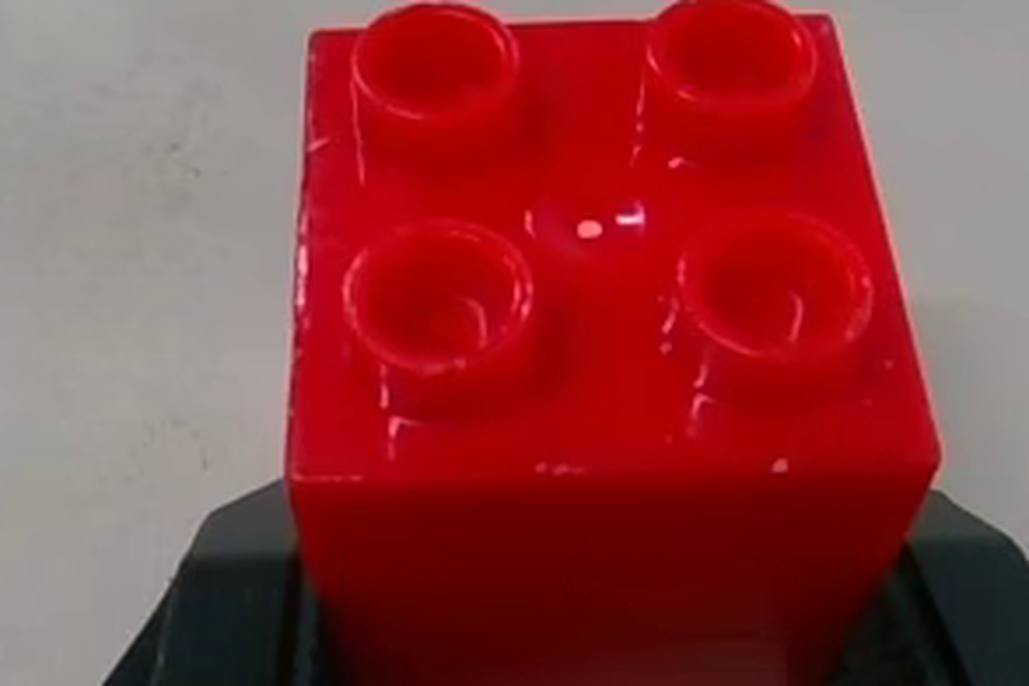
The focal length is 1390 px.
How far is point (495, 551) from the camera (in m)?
0.07
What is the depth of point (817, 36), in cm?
7.9
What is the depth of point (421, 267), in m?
0.07
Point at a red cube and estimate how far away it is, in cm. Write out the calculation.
Pixel: (610, 425)
Opposite edges: (292, 383), (919, 365)
Size in the image = √((919 − 292)² + (383 − 365)²) = 627 px
Real size ≈ 3.1 cm
Depth = focal length × real size ÷ size in the image = 1390 × 3.1 ÷ 627 = 6.9 cm
